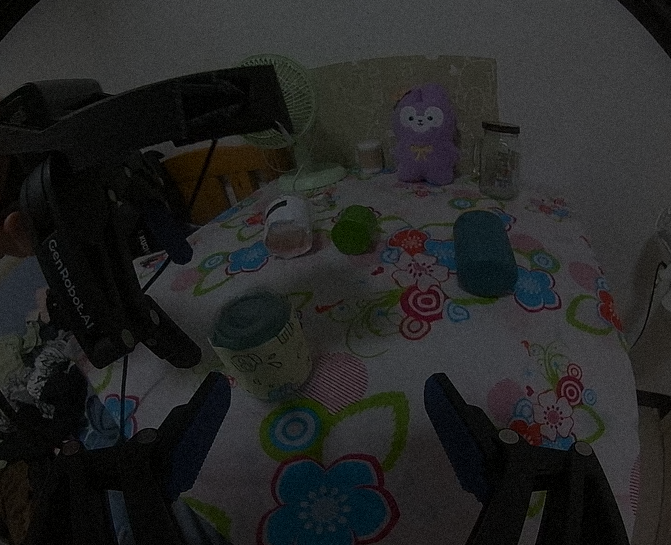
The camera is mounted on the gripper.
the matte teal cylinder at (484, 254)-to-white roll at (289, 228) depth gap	9.9 cm
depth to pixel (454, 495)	12.4 cm
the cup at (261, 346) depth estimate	17.2 cm
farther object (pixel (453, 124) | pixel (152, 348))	pixel (453, 124)
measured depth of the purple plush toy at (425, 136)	49.6 cm
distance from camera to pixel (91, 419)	42.9 cm
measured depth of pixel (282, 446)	17.1 cm
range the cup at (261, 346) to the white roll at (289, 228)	19.6 cm
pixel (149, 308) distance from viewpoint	10.6 cm
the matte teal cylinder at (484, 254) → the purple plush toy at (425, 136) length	35.5 cm
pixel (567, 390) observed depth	15.8 cm
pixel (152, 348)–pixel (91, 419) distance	66.0 cm
